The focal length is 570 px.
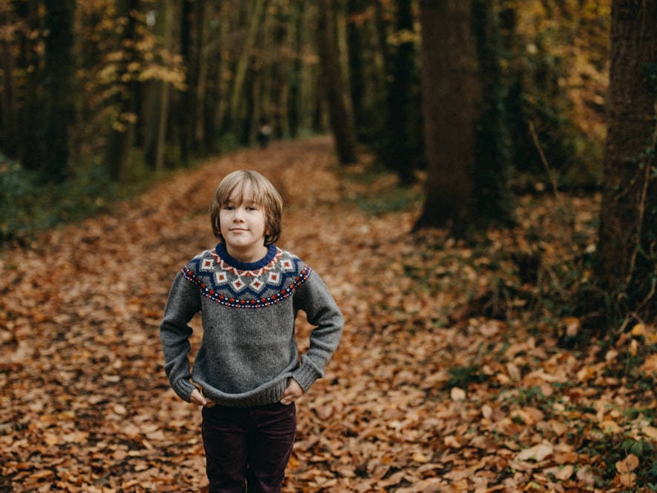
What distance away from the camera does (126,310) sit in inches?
309

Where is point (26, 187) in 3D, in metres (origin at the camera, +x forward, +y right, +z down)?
(11.34, -5.96, -1.16)

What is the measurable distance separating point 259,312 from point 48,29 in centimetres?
1312

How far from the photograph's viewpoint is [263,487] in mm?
2895

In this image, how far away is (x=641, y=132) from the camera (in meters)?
5.15

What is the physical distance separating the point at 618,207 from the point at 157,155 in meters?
17.9

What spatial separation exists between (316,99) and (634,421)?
155 ft

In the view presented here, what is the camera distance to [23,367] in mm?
6030

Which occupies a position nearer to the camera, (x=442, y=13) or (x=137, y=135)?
(x=442, y=13)

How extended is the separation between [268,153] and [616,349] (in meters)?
26.2

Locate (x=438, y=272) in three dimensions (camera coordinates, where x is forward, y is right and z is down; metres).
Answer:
(8.49, 1.64, 0.38)

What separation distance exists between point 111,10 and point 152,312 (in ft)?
39.3

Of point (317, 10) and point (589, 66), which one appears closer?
point (589, 66)

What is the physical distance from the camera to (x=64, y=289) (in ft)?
28.1

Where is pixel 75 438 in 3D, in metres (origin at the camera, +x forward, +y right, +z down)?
(4.73, -2.08, 1.58)

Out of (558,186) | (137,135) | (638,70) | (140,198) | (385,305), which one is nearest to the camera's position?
(638,70)

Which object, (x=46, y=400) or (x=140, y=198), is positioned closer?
(x=46, y=400)

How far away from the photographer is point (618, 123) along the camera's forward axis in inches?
210

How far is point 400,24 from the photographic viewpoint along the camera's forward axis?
14.9 m

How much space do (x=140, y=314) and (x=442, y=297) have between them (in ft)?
13.4

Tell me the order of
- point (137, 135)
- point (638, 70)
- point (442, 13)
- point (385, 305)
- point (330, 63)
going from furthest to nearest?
point (137, 135) > point (330, 63) > point (442, 13) > point (385, 305) > point (638, 70)

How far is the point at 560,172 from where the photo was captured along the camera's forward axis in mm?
10350

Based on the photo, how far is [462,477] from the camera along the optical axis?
13.2 ft
